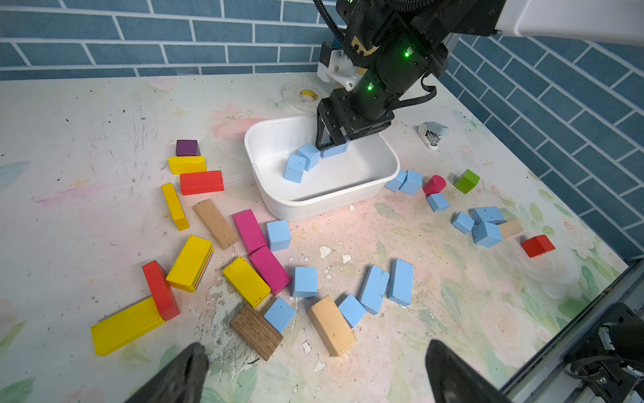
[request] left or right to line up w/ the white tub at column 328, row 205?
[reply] Right
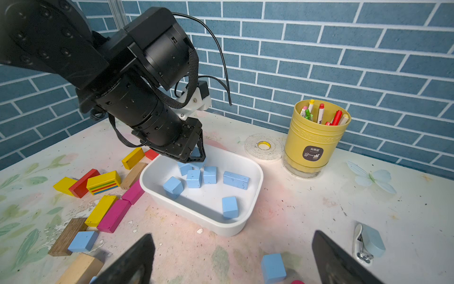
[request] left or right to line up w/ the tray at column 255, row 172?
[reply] Right
